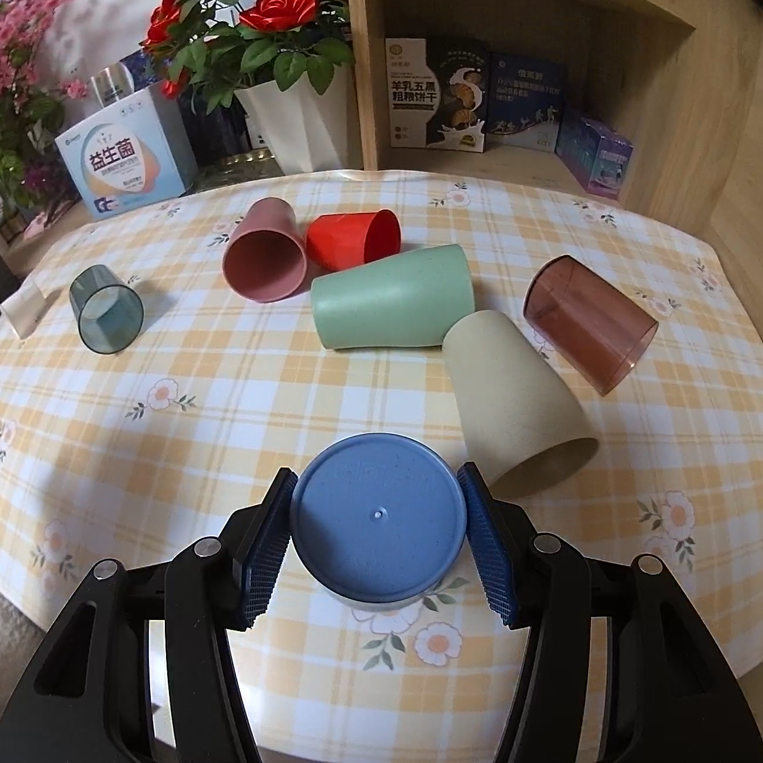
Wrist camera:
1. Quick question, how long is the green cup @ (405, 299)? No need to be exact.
11 centimetres
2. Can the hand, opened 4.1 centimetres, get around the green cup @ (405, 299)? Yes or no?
No
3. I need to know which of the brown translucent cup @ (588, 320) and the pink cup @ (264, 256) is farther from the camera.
The pink cup
